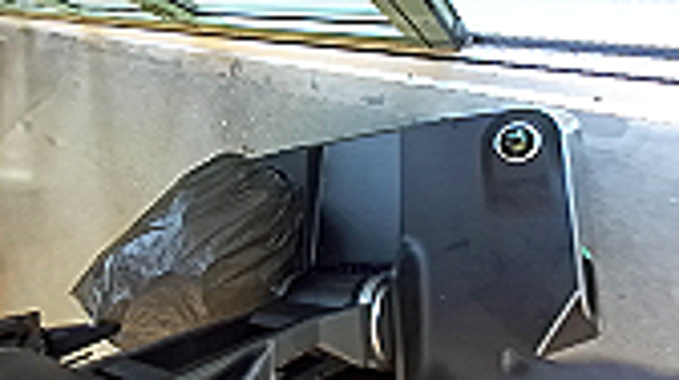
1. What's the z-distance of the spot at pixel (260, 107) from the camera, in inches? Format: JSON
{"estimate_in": 44.0}
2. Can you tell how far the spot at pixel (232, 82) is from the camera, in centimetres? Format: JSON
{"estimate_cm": 119.5}
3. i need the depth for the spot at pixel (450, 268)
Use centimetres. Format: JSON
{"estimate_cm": 52.3}
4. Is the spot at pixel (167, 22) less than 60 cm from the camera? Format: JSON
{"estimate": false}
